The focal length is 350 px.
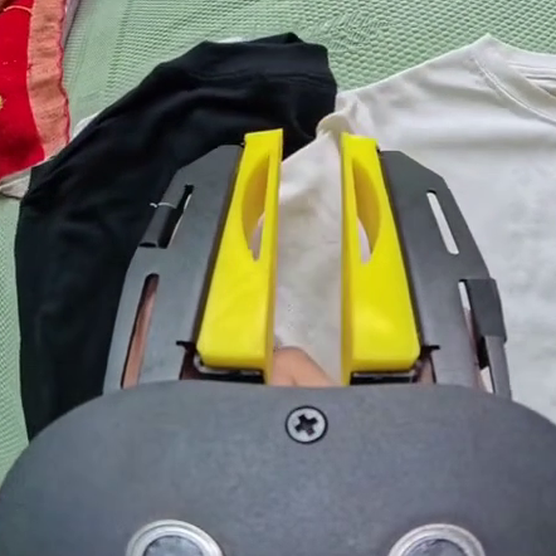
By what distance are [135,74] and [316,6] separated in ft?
0.735

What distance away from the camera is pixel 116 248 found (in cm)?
24.9

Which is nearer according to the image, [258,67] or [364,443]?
[364,443]

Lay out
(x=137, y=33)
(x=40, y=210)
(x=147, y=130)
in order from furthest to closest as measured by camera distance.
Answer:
(x=137, y=33)
(x=40, y=210)
(x=147, y=130)

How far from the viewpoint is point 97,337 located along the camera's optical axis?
0.840 feet

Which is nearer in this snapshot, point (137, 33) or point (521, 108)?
point (521, 108)

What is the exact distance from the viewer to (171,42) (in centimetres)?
33.2

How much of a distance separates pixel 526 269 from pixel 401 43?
216 mm

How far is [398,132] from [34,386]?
356mm

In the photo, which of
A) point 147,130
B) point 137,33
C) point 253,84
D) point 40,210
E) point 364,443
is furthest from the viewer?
point 137,33

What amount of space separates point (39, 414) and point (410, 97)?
398 millimetres

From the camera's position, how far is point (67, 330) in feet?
0.839

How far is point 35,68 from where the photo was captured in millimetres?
354

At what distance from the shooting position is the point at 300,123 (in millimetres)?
203

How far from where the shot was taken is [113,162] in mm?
236

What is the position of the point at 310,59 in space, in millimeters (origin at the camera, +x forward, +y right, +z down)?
(203, 20, -143)

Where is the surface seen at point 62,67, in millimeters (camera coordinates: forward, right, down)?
(369, -303, -254)

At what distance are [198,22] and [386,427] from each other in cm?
42.0

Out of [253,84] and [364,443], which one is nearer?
[364,443]

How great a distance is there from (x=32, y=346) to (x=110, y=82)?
307 millimetres

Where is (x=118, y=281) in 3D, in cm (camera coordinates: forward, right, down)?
(25.2, -11.6, 0.8)

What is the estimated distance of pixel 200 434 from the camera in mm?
57

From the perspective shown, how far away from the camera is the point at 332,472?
0.053m
